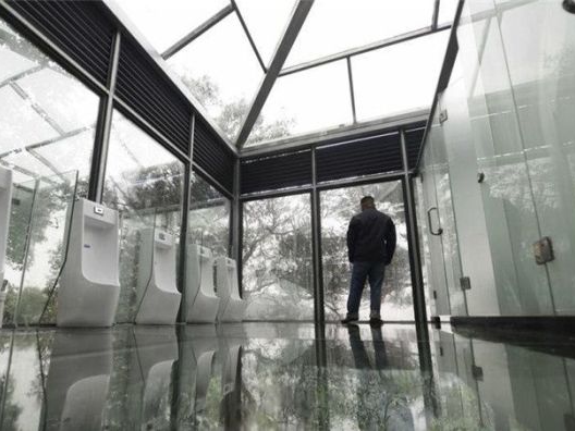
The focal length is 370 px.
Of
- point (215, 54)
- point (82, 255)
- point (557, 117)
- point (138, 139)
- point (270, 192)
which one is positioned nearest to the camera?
point (557, 117)

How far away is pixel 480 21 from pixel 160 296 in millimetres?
3428

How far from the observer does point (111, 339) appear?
1.54 metres

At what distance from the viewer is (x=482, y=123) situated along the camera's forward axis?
254 centimetres

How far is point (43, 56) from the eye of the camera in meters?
3.17

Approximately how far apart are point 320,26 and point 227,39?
1.51 metres

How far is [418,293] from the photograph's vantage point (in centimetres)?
564

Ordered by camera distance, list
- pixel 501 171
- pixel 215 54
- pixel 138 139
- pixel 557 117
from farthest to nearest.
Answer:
pixel 215 54 → pixel 138 139 → pixel 501 171 → pixel 557 117

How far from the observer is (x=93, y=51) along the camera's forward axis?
3.70 meters

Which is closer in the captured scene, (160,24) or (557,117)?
(557,117)

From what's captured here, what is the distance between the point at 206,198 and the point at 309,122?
8.06 ft

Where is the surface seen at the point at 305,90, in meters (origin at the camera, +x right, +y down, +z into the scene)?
(0.31, -2.25, 6.71)

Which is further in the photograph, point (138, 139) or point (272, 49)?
point (272, 49)

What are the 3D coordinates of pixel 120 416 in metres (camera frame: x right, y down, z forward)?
(-0.19, 0.23, 0.40)

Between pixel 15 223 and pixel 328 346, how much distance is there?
2315 mm

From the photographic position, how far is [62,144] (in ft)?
10.8

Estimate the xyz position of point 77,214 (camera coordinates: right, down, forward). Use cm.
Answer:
(-171, 0, 287)

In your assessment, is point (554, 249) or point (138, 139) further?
point (138, 139)

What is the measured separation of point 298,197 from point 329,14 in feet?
9.68

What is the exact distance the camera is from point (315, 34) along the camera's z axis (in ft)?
19.7

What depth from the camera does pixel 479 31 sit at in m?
2.46

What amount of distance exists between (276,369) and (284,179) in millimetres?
6173

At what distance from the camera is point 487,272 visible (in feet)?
8.84
